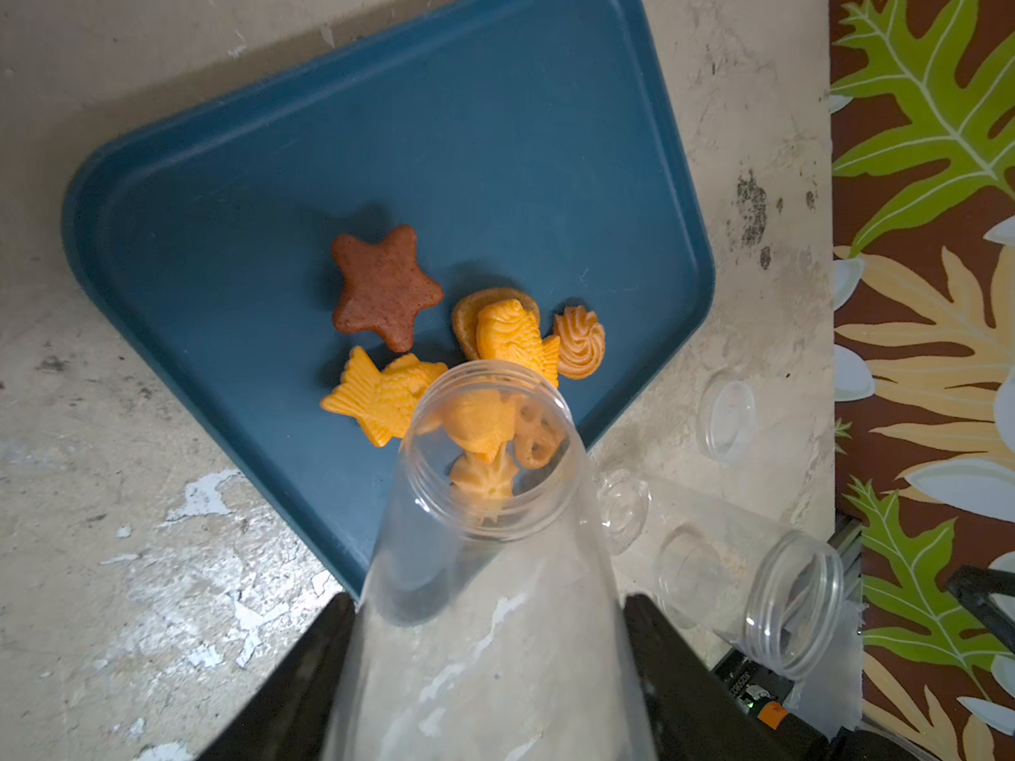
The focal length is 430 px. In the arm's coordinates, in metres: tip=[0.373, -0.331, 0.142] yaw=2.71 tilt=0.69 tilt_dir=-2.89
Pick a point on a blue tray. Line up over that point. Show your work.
Blue tray: at (487, 126)
Spot straight below the gripper: (347, 484)
Gap right in the image ~ 0.071 m
Gap up in the image ~ 0.164 m
Image right, in the arm's axes = (cos(yaw), sin(yaw)) = (cos(2.71), sin(2.71)) = (-0.908, 0.418)
Image up, in the arm's axes = (-sin(yaw), cos(yaw)) = (-0.418, -0.908)
Move = gap right * image right + gap up * image up = 0.071 * (-0.908, 0.418) + 0.164 * (-0.418, -0.908) = (-0.133, -0.119) m
Goal = tip + move = (0.373, -0.331) + (-0.133, -0.119) = (0.240, -0.450) m
Distance to move = sqrt((-0.133)**2 + (-0.119)**2) = 0.178 m
Lined up before the move (within 0.02 m)? 0.178 >= 0.02, so no
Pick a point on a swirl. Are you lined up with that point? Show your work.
Swirl: at (580, 331)
Spot straight below the gripper: (347, 484)
Gap right in the image ~ 0.127 m
Gap up in the image ~ 0.068 m
Image right, in the arm's axes = (cos(yaw), sin(yaw)) = (cos(2.71), sin(2.71)) = (-0.908, 0.418)
Image up, in the arm's axes = (-sin(yaw), cos(yaw)) = (-0.418, -0.908)
Move = gap right * image right + gap up * image up = 0.127 * (-0.908, 0.418) + 0.068 * (-0.418, -0.908) = (-0.144, -0.009) m
Goal = tip + move = (0.373, -0.331) + (-0.144, -0.009) = (0.229, -0.340) m
Distance to move = sqrt((-0.144)**2 + (-0.009)**2) = 0.144 m
Lined up (within 0.02 m)? 0.144 >= 0.02, so no
